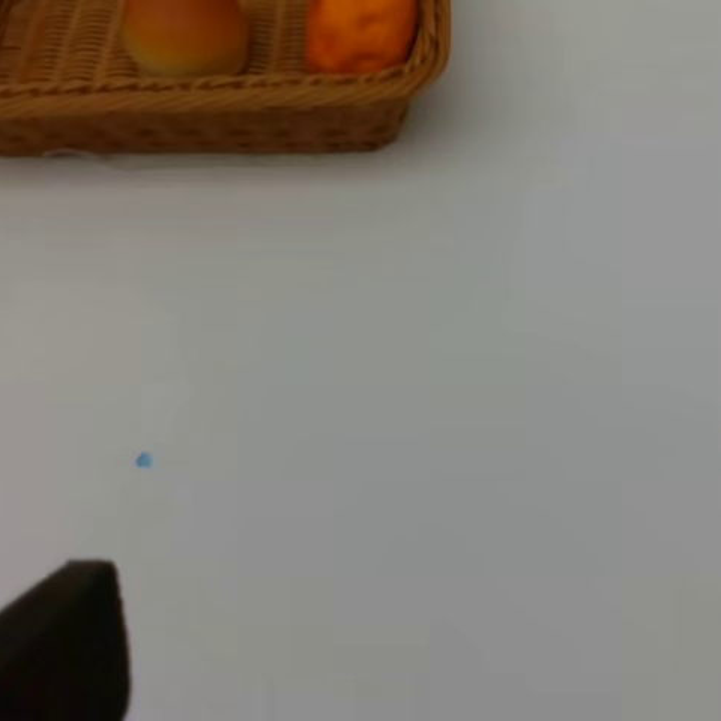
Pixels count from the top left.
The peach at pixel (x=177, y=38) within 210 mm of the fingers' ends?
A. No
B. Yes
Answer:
A. No
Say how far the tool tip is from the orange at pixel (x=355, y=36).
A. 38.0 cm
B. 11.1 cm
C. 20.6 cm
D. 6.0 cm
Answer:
A. 38.0 cm
